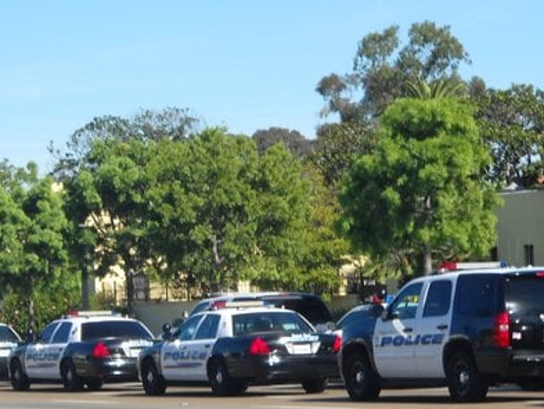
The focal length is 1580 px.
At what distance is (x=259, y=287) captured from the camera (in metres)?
53.0

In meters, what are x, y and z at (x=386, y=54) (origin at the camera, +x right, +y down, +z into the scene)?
(5.70, -7.42, 78.96)

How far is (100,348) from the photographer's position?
3294 centimetres

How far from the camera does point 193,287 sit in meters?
56.4

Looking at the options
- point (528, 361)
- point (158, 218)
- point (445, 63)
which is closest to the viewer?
point (528, 361)

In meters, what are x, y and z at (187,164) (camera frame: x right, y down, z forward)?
(-2.65, -1.26, 49.64)

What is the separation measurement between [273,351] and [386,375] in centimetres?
370

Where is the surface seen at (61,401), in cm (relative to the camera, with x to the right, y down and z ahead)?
(-388, 362, 2891)

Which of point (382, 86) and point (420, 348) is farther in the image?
point (382, 86)

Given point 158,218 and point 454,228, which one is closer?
point 454,228

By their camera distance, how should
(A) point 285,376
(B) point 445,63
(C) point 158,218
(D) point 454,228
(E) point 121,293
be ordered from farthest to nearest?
(B) point 445,63
(E) point 121,293
(C) point 158,218
(D) point 454,228
(A) point 285,376

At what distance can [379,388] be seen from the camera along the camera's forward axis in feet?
81.9

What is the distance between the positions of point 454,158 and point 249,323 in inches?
649

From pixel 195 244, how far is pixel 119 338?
661 inches

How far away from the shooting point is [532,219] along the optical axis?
48604mm

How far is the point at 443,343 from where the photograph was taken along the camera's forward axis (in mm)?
22817

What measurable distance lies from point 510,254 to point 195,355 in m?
22.2

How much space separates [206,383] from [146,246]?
26.6 metres

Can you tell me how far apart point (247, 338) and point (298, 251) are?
76.9 ft

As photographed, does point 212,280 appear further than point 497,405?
Yes

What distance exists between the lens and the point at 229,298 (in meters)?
31.8

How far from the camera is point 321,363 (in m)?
27.5

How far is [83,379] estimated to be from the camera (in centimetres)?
3356
